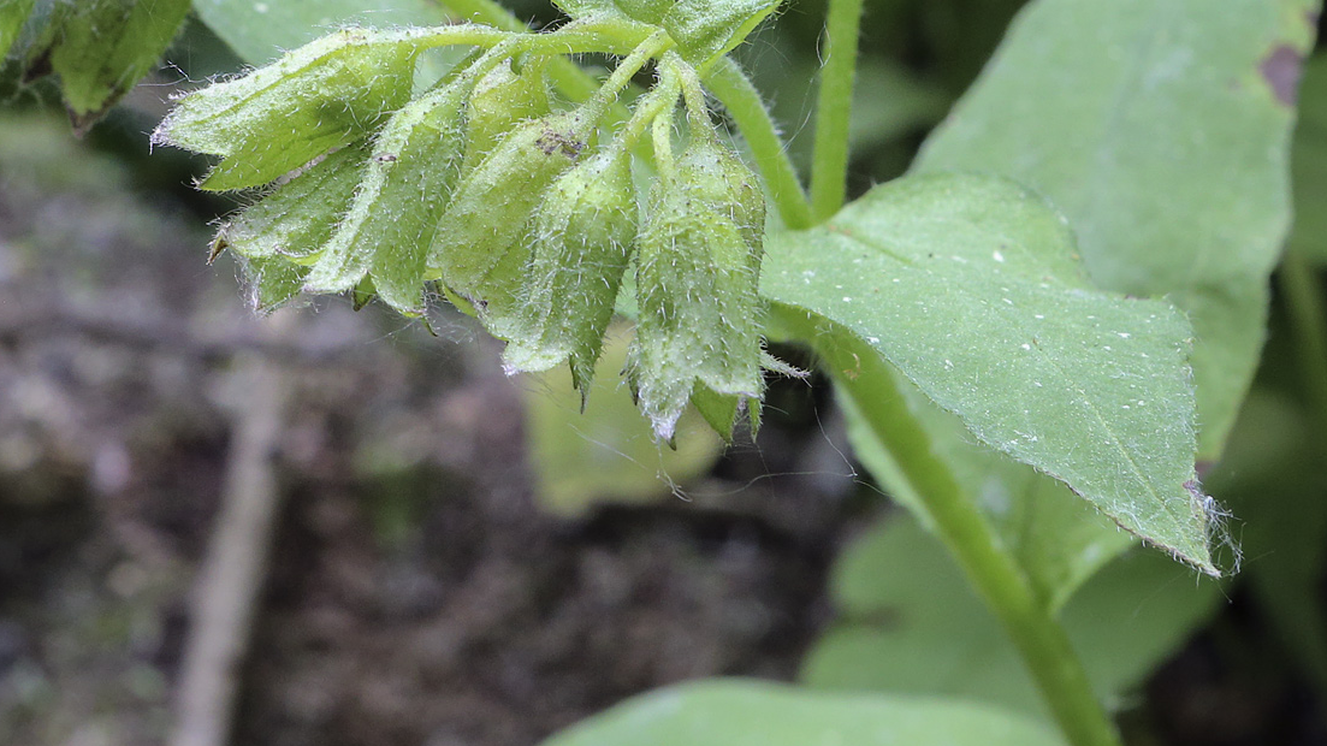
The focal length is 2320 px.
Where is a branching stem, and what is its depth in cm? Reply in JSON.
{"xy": [984, 563], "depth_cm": 11.4}
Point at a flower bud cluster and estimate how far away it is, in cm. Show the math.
Location: (497, 205)
Opposite edges: (178, 104), (754, 290)
Size in the image = √((754 − 178)² + (290 − 104)²) = 605 px
True size ≈ 2.4 cm
Distance = focal length × true size ÷ size in the image = 2320 × 2.4 ÷ 605 = 9.2 cm
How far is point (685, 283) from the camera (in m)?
0.090
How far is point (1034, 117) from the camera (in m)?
0.131
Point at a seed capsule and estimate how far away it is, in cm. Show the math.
Location: (699, 286)
Opposite edges: (669, 436), (709, 138)
Size in the image = √((709 − 669)² + (436 − 138)²) = 301 px
True size ≈ 1.2 cm
Distance = focal length × true size ÷ size in the image = 2320 × 1.2 ÷ 301 = 9.2 cm
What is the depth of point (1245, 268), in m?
0.121
